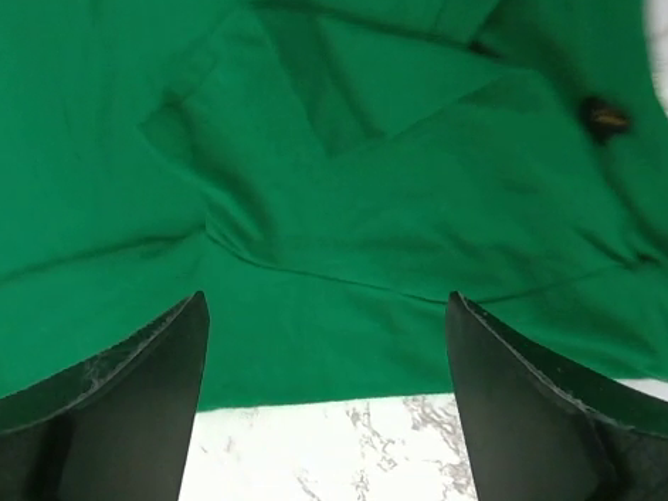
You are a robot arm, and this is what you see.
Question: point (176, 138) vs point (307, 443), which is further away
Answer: point (307, 443)

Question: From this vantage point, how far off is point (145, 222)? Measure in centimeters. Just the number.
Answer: 32.5

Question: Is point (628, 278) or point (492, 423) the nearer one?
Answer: point (492, 423)

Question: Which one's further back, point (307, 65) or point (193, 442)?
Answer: point (193, 442)

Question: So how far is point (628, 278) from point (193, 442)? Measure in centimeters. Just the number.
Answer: 29.0

